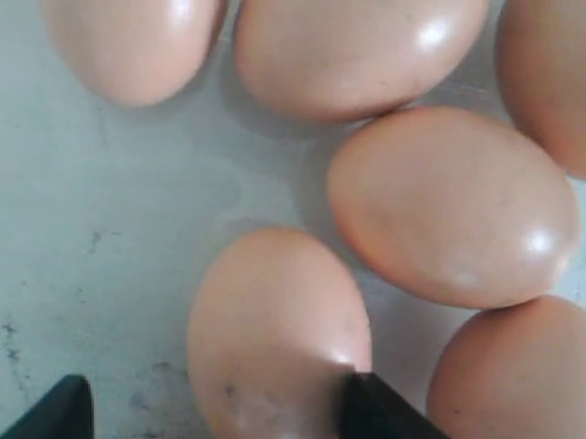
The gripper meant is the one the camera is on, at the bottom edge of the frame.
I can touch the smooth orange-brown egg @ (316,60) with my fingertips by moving 2.1 cm right, 6.8 cm up and 2.7 cm forward.
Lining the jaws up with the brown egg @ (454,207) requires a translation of 5.0 cm right and 3.9 cm up.
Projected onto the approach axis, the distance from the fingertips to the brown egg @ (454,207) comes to 1.7 cm.
